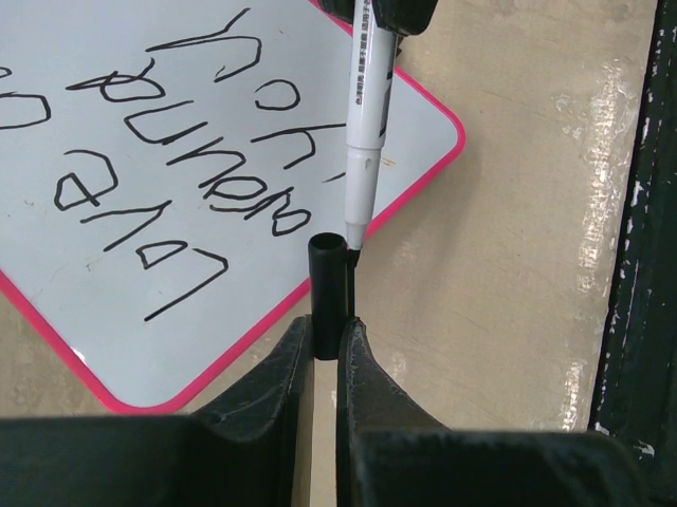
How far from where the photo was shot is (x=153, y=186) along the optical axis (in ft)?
0.834

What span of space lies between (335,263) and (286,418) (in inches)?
2.21

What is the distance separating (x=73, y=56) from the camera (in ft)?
0.921

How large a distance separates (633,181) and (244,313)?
0.922ft

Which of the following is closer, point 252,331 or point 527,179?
point 252,331

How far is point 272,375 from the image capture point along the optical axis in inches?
3.83

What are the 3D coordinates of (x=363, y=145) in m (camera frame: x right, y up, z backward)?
(0.006, 0.026, -0.109)

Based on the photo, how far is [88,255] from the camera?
0.231m

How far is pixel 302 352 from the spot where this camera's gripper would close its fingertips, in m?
0.035

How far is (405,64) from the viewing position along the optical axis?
35.5 cm

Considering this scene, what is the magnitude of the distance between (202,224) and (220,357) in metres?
0.074

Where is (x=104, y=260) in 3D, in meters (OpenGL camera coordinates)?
(-0.118, -0.003, -0.232)

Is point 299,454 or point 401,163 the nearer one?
point 299,454

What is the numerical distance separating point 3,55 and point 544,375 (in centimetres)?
40.5

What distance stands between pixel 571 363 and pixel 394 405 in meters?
0.289

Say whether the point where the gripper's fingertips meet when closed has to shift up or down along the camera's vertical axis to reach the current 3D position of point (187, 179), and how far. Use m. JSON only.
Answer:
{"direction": "up", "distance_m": 0.068}

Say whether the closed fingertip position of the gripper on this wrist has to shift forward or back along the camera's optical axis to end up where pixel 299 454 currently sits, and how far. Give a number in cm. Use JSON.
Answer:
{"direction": "back", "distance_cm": 6.9}

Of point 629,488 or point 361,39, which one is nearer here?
point 629,488

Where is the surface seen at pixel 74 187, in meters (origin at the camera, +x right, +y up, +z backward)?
(-0.140, 0.035, -0.245)

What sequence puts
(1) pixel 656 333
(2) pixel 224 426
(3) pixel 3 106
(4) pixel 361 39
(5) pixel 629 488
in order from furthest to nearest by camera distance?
(1) pixel 656 333, (3) pixel 3 106, (4) pixel 361 39, (2) pixel 224 426, (5) pixel 629 488

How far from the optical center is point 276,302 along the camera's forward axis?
239 millimetres

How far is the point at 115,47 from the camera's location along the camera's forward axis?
0.290 m

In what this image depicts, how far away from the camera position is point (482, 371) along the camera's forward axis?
0.332 metres

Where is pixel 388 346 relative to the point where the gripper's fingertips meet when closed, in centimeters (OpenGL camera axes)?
(4.2, -4.7, -20.1)

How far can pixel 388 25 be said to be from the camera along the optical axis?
9.3cm

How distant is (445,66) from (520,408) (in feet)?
0.866

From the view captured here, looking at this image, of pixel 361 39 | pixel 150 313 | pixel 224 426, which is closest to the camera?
pixel 224 426
